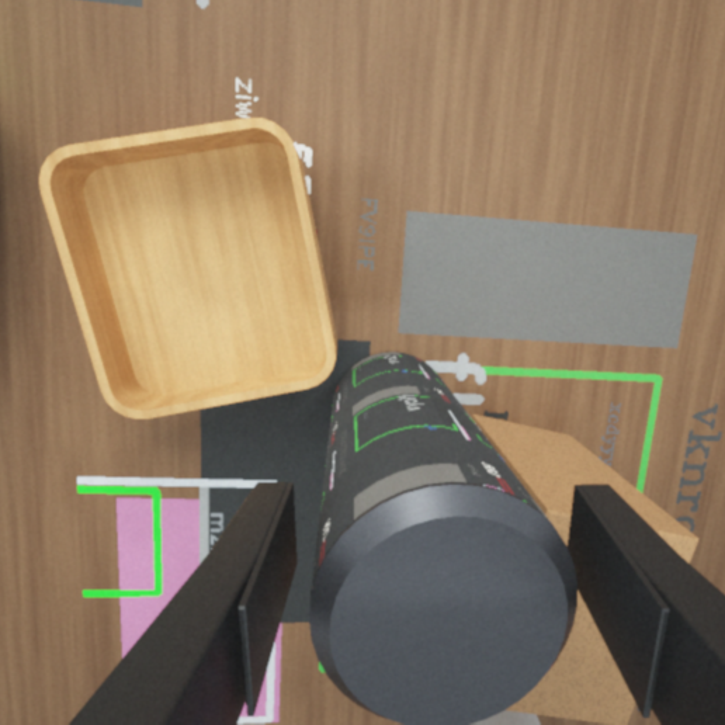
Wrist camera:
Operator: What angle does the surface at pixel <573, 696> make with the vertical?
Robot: ~90°
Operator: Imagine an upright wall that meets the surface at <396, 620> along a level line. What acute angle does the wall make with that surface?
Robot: ~90°
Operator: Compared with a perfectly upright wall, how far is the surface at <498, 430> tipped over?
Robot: ~0°
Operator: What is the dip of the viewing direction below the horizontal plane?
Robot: ~77°
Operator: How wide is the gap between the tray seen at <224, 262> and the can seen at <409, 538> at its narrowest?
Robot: ~0.8 centimeters
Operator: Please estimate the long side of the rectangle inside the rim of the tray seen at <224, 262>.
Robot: ~9.5 centimeters
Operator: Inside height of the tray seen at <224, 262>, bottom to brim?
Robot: ~2.2 centimeters
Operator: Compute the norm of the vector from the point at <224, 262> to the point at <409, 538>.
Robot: ~15.2 centimeters
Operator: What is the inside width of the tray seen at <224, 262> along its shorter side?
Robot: ~8.4 centimeters
